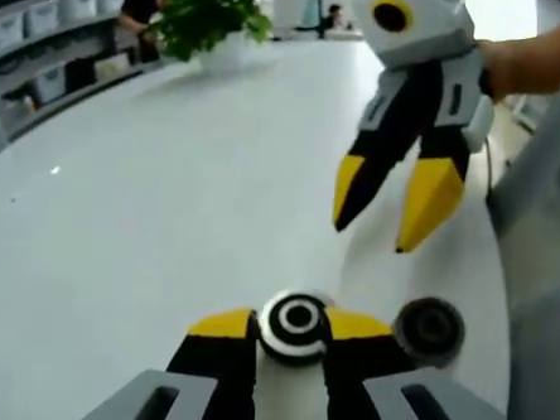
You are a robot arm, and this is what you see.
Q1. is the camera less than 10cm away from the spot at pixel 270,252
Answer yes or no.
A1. No.

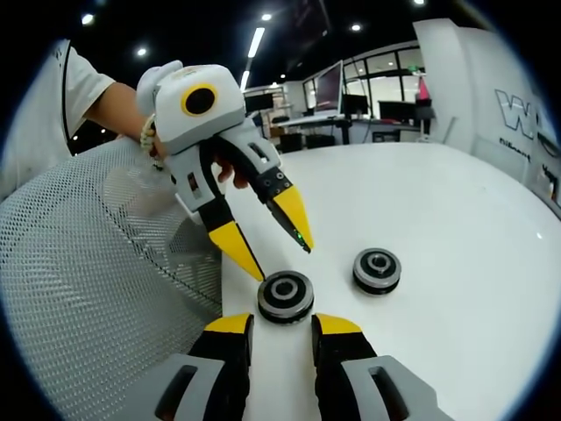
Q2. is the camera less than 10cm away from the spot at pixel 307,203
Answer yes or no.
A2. No.

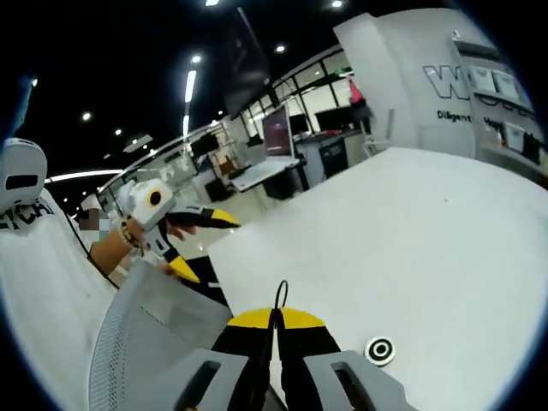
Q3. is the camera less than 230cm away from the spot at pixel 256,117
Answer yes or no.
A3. No.

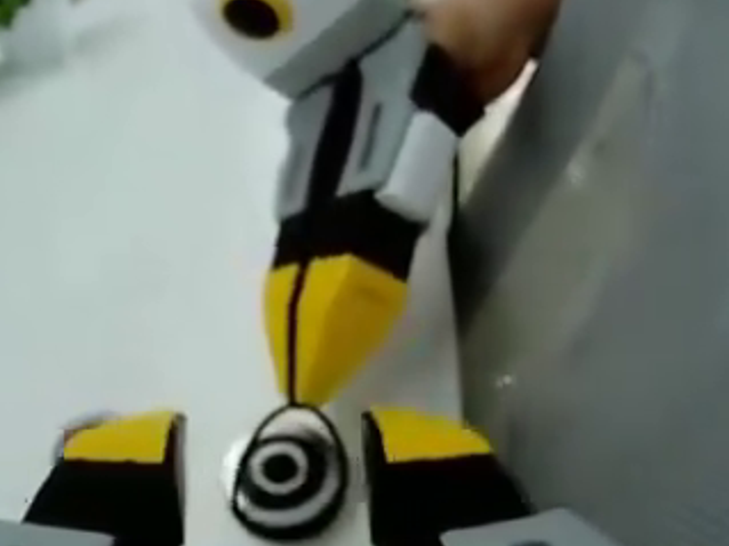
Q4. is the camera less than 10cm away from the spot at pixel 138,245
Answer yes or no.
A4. No.

